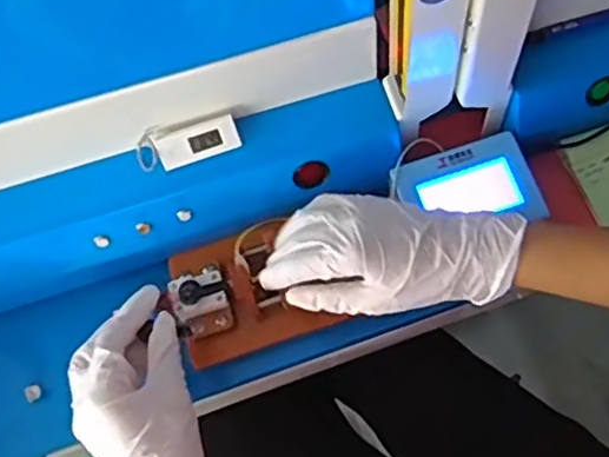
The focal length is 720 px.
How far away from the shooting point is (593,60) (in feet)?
1.704

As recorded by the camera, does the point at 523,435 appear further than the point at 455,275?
Yes

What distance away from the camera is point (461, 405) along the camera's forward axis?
2.239 ft

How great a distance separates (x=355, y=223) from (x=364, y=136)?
0.099 metres

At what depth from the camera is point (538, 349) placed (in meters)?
1.168

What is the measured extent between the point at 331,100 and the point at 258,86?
0.182 ft

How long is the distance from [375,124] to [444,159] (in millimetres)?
59

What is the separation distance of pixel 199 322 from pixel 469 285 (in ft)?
0.647

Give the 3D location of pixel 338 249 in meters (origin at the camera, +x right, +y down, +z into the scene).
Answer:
(0.022, 0.013, 0.452)

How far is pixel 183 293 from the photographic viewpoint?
523 mm

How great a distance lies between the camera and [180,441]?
1.480 feet

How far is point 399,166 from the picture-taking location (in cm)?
53.2

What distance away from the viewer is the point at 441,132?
55.3 cm

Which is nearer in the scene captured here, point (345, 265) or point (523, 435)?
point (345, 265)

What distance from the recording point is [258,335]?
553 mm

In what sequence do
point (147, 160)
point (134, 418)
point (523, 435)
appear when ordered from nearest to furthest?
point (134, 418)
point (147, 160)
point (523, 435)

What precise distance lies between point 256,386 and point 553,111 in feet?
1.052

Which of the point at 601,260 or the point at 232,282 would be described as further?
the point at 232,282

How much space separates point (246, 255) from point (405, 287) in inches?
5.30

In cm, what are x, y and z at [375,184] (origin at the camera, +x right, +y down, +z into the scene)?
(5.4, -3.4, 54.2)

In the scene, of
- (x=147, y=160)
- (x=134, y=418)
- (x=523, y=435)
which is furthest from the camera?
(x=523, y=435)

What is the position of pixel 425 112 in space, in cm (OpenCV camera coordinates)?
(9.1, -8.7, 52.8)

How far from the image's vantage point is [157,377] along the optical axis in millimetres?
464
